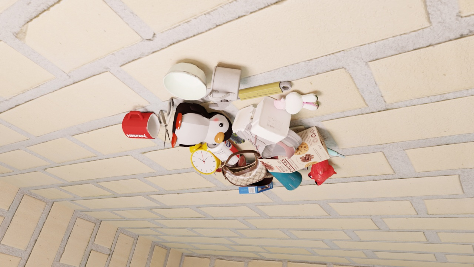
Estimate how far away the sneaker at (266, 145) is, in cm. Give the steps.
Edges: (234, 132), (302, 142)
Physical size across the view ≈ 21.2 cm
Apparent size = sqrt((302 - 234)^2 + (142 - 132)^2) = 69 px
Focal length ≈ 340 px
Depth = focal length * physical size / apparent size = 340 * 21.2 / 69 = 104.5 cm
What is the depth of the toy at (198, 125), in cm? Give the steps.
Edges: (172, 124), (232, 124)
Physical size across the view ≈ 18.7 cm
Apparent size = 232 - 172 = 60 px
Depth = focal length * physical size / apparent size = 340 * 18.7 / 60 = 106.0 cm
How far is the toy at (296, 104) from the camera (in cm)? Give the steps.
Edges: (274, 105), (317, 97)
Physical size across the view ≈ 12.1 cm
Apparent size = sqrt((317 - 274)^2 + (105 - 97)^2) = 44 px
Depth = focal length * physical size / apparent size = 340 * 12.1 / 44 = 93.5 cm
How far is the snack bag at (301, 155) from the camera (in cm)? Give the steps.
Edges: (265, 167), (323, 140)
Physical size across the view ≈ 20.7 cm
Apparent size = sqrt((323 - 265)^2 + (167 - 140)^2) = 64 px
Depth = focal length * physical size / apparent size = 340 * 20.7 / 64 = 110.0 cm
